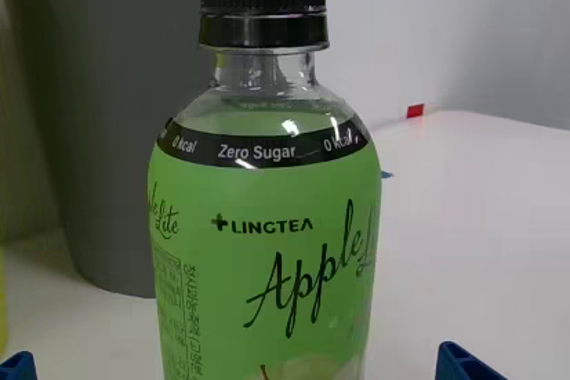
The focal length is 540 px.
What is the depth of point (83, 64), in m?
0.301
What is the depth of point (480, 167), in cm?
60.7
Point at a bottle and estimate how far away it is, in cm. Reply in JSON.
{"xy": [267, 318], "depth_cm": 13.1}
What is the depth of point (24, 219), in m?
0.470
